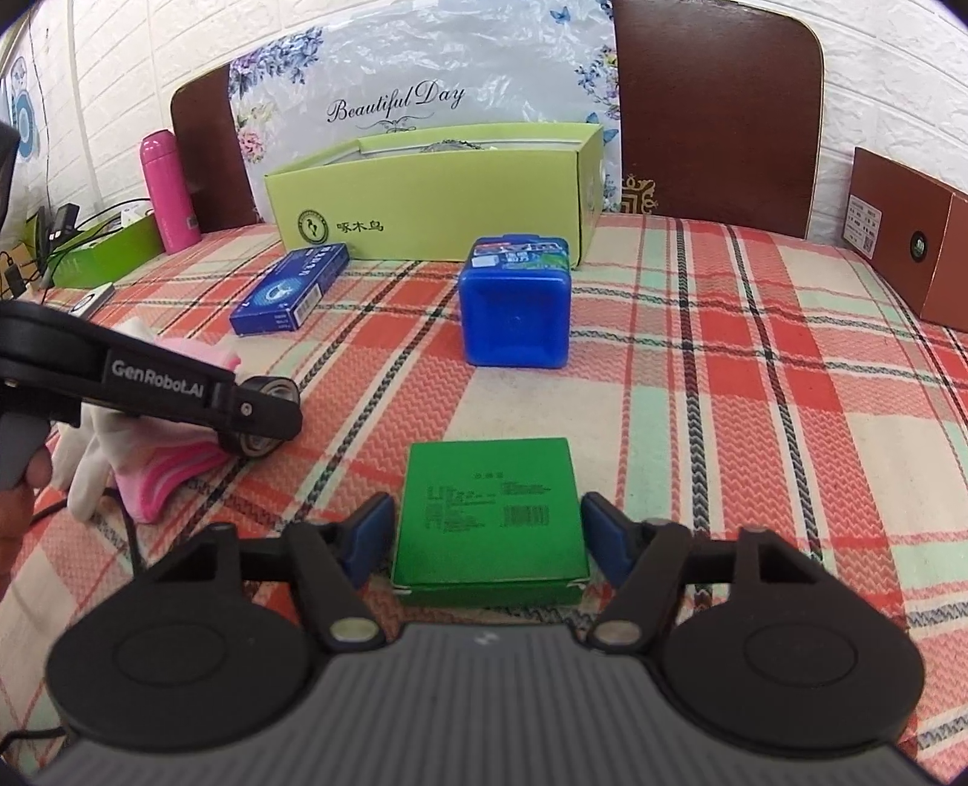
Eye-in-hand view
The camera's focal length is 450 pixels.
proximity winner the pink bottle located at (176, 219) vs the green box located at (489, 530) ... The green box.
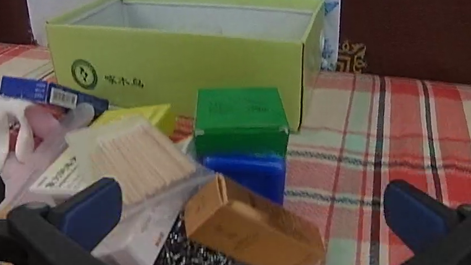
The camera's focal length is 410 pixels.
proximity winner the green box located at (233, 118) vs the lime-green box located at (134, 46) ... The green box.
